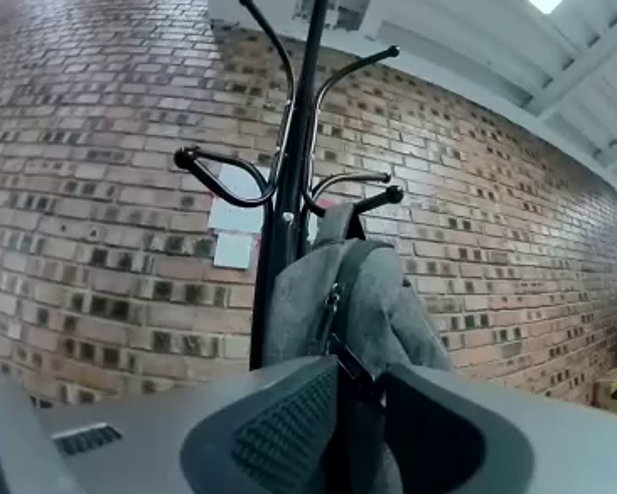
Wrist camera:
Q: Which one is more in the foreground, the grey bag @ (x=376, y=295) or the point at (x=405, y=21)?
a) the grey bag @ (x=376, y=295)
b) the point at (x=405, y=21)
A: a
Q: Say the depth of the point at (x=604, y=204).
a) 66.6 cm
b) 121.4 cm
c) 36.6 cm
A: b
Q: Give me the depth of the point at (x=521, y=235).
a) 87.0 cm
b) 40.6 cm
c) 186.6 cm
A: a
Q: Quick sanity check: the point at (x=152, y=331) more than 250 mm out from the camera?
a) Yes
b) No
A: a
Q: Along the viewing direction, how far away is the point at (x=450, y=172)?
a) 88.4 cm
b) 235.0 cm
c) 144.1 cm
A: a
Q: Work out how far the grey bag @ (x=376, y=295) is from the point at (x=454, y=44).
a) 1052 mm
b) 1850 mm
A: b
